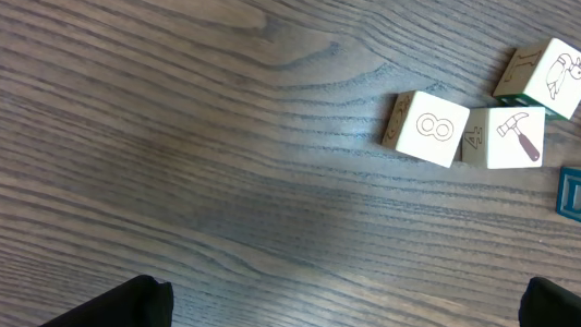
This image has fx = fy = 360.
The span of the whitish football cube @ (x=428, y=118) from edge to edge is 3.6 centimetres.
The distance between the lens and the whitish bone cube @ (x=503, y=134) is 17.8 centimetres.
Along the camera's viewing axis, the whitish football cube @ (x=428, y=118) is 17.0 centimetres out.
